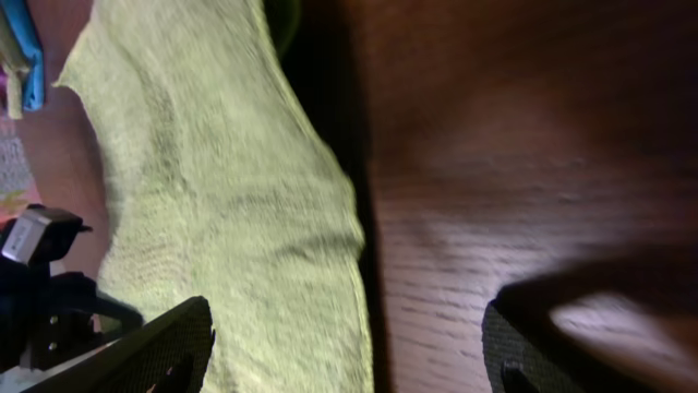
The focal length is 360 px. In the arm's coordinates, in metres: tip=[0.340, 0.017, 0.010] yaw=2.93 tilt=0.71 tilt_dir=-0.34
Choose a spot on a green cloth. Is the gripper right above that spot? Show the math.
Green cloth: pixel (236, 229)
Where the gripper would land: (398, 282)
Offset right in the picture ≈ -0.084 m
Offset up in the picture ≈ -0.005 m (measured in the arm's xy plane; from this camera angle, the point appears above the landing spot)
Picture right, in the arm's axes = (cos(yaw), sin(yaw)) = (cos(2.93), sin(2.93)) = (-0.978, 0.210)
Picture up, in the arm's axes = (-sin(yaw), cos(yaw)) = (-0.210, -0.978)
Move = offset right · picture right + offset up · picture up = -0.084 · (-0.978, 0.210) + (-0.005) · (-0.210, -0.978) = (0.083, -0.013) m
Goal = tip + move = (0.340, 0.017) + (0.083, -0.013) = (0.423, 0.004) m
Length of the move = √(0.083² + (-0.013)²) = 0.084 m
Lined up (within 0.02 m)? 0.084 ≥ 0.02, so no
